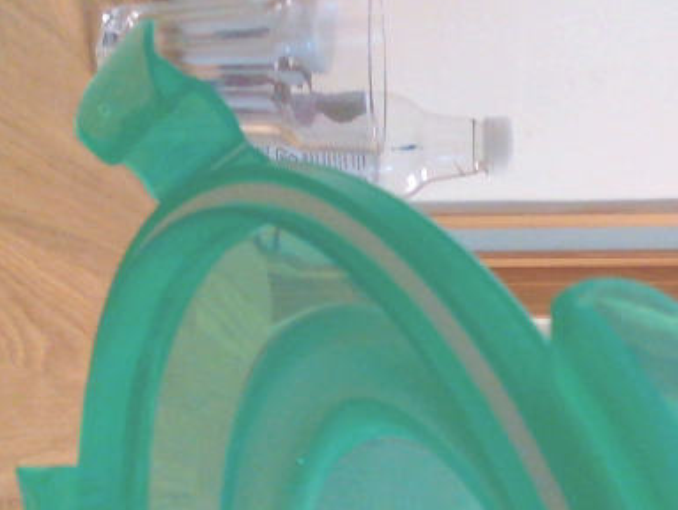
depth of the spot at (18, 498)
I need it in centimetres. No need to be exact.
Around 44 centimetres
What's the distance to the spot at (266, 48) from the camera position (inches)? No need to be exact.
Around 21 inches
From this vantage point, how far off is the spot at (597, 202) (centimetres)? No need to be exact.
Around 112 centimetres
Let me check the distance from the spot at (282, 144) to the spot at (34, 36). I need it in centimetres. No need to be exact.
Around 14 centimetres
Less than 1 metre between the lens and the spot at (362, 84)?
Yes
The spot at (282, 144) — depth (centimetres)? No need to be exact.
Around 55 centimetres
